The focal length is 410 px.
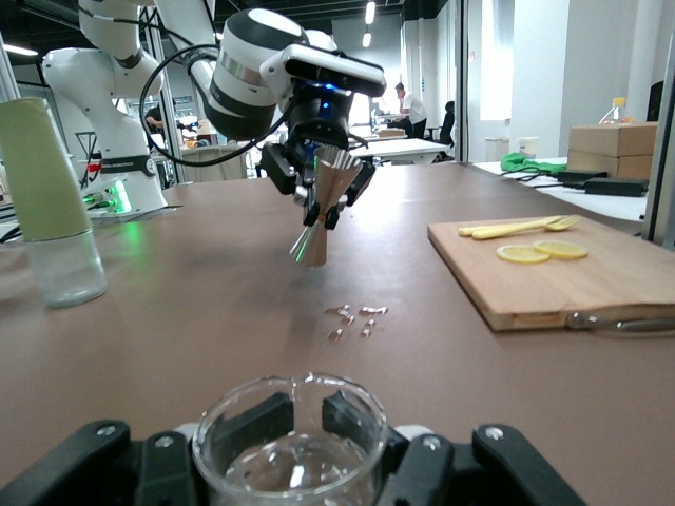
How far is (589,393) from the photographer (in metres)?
0.26

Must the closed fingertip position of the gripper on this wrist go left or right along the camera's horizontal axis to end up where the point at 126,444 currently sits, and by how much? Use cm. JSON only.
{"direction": "left", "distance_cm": 4.3}

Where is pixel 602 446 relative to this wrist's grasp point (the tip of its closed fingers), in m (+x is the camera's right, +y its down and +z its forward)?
(0.155, 0.045, 0.058)

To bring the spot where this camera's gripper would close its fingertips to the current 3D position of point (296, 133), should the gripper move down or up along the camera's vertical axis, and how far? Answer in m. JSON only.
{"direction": "up", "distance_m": 0.183}

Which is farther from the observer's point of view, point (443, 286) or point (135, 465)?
point (443, 286)

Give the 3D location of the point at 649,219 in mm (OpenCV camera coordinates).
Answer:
(394, -45, 516)

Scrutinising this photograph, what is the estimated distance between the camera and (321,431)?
140 mm

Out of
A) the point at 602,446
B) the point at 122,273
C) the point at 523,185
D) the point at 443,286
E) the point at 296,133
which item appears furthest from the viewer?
the point at 523,185

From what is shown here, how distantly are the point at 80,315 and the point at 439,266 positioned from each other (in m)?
0.42

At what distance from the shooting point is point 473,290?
40.3cm

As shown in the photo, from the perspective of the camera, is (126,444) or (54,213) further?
(54,213)

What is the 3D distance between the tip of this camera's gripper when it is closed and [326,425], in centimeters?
2.7

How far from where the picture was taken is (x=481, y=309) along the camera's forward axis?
0.38 metres

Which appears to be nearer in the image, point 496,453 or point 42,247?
point 496,453

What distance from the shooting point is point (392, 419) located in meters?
0.26

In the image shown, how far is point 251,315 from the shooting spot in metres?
0.42

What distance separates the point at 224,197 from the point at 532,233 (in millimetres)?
930

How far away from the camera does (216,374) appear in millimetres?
320

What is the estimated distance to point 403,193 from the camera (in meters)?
1.07

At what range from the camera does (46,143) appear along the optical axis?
1.483 ft

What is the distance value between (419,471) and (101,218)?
43.32 inches

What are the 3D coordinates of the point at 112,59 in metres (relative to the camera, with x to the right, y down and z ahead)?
(-0.497, -0.426, 0.881)

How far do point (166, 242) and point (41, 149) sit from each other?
0.32m

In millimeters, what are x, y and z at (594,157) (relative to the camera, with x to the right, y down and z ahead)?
(666, -255, 1060)

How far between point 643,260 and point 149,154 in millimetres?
1057

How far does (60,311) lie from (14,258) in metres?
0.35

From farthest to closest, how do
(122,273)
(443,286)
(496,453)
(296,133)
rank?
(122,273)
(443,286)
(296,133)
(496,453)
